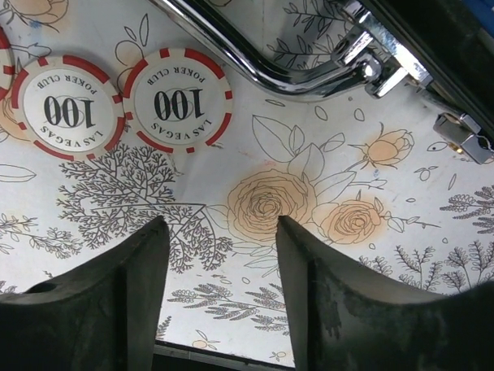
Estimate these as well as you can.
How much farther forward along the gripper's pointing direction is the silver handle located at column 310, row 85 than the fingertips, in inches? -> 0.5 in.
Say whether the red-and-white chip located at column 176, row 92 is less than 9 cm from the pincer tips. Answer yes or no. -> Yes.
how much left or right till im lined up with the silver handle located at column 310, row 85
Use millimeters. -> 28 mm to the right.
